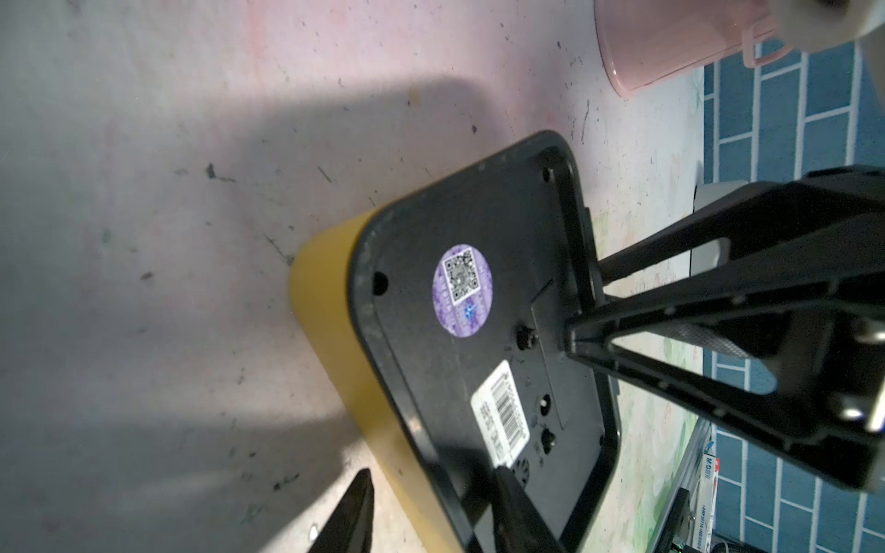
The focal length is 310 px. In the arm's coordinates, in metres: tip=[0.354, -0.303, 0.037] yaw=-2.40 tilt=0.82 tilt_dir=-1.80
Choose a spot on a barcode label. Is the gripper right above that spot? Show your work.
Barcode label: pixel (505, 421)
Going straight down, the gripper lands at: (434, 468)
Offset right in the image ≈ 0.018 m
Offset up in the image ≈ 0.014 m
Image right, in the arm's axes = (cos(yaw), sin(yaw)) = (cos(-2.40), sin(-2.40)) = (-0.737, -0.675)
Image up, in the arm's axes = (-sin(yaw), cos(yaw)) = (0.675, -0.737)
Move = offset right · image right + offset up · image up = 0.018 · (-0.737, -0.675) + 0.014 · (0.675, -0.737) = (-0.004, -0.022) m
Target = tip + move = (0.354, -0.303) + (-0.004, -0.022) = (0.350, -0.325) m
Length of the move = √((-0.004)² + (-0.022)²) = 0.022 m
Lined up (within 0.02 m)? 0.022 ≥ 0.02, so no
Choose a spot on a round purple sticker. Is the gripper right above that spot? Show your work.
Round purple sticker: pixel (462, 290)
Going straight down, the gripper lands at: (434, 468)
Offset right in the image ≈ 0.000 m
Offset up in the image ≈ 0.052 m
Image right, in the arm's axes = (cos(yaw), sin(yaw)) = (cos(-2.40), sin(-2.40)) = (-0.737, -0.675)
Image up, in the arm's axes = (-sin(yaw), cos(yaw)) = (0.675, -0.737)
Move = offset right · image right + offset up · image up = 0.000 · (-0.737, -0.675) + 0.052 · (0.675, -0.737) = (0.035, -0.038) m
Target = tip + move = (0.354, -0.303) + (0.035, -0.038) = (0.389, -0.341) m
Length of the move = √(0.035² + (-0.038)²) = 0.052 m
Lined up (within 0.02 m)? 0.052 ≥ 0.02, so no
